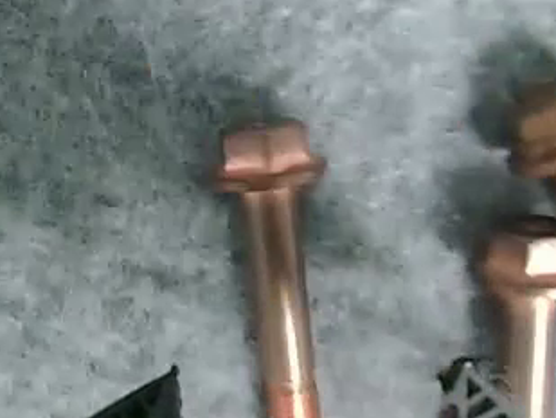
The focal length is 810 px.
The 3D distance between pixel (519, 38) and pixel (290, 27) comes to four centimetres.
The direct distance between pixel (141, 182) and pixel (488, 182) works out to six centimetres.
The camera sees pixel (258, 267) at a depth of fourteen centimetres.
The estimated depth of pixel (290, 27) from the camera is fourteen centimetres.
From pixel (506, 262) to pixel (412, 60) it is four centimetres.
